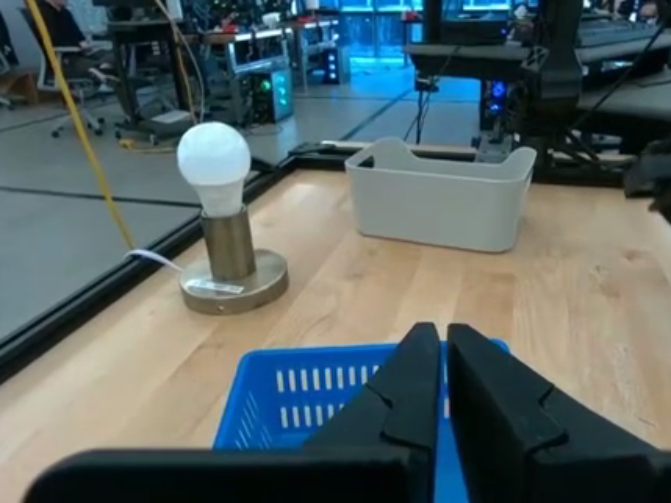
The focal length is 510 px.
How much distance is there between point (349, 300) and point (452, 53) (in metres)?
0.84

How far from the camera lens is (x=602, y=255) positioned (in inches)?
19.66

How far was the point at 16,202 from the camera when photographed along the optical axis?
10.733 feet

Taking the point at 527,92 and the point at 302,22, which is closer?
the point at 527,92

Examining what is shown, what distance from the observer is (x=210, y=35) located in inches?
173.69

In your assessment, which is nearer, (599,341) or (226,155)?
(599,341)

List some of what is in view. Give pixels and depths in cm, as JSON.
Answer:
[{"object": "blue basket", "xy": [310, 395], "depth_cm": 30.8}]

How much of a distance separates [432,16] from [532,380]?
1.21m

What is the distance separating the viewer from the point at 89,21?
421.3 cm

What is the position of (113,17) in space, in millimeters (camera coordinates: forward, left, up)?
(3986, 1653, 1759)

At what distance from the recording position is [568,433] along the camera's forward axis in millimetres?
59

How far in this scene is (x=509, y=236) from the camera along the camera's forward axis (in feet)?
1.67

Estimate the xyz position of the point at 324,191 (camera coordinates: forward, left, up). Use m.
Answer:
(0.724, 0.013, 0.085)

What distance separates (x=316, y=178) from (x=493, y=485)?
2.371 feet

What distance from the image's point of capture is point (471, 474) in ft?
0.28

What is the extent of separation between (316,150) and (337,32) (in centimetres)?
461.3

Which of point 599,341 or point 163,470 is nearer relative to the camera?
point 163,470

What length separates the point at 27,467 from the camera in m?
0.32
